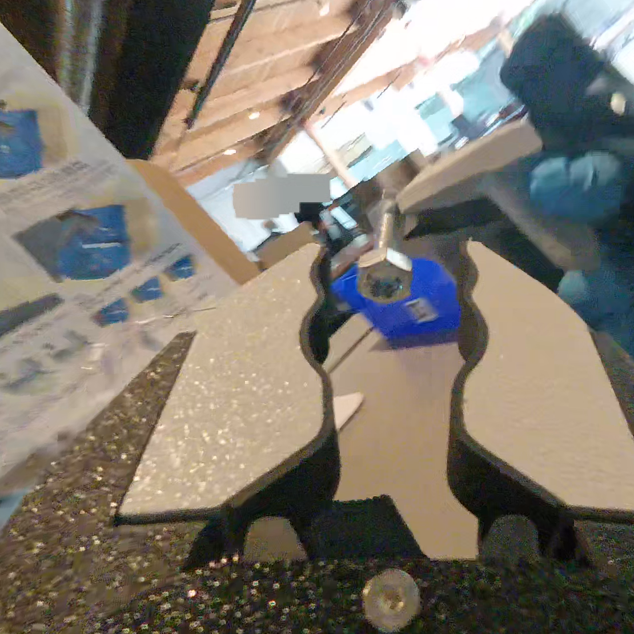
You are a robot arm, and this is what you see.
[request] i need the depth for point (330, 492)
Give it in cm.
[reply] 8.0 cm.
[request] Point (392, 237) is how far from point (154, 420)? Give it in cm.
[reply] 9.8 cm.
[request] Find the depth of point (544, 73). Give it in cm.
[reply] 22.1 cm.
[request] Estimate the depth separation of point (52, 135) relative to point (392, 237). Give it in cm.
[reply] 39.8 cm.
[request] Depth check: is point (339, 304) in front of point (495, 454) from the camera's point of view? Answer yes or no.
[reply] No.
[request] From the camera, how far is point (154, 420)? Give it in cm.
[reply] 8.1 cm.
